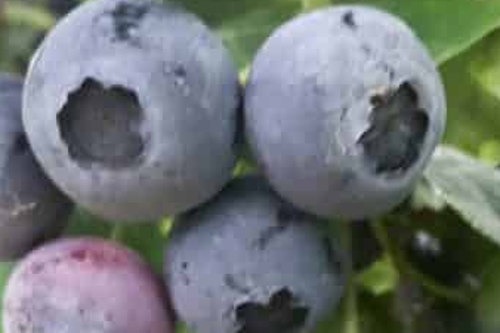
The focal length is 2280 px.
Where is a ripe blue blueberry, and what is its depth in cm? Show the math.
Position in the image: (133, 108)
Edge pixels: (88, 2), (176, 210)
Span in the image = sqrt((176 - 88)^2 + (210 - 2)^2) = 226 px
True span: about 1.8 cm
Depth = focal length * true span / span in the image = 2280 * 1.8 / 226 = 18.2 cm
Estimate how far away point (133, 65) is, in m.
0.177
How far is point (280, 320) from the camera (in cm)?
18.5
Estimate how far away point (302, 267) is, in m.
0.185
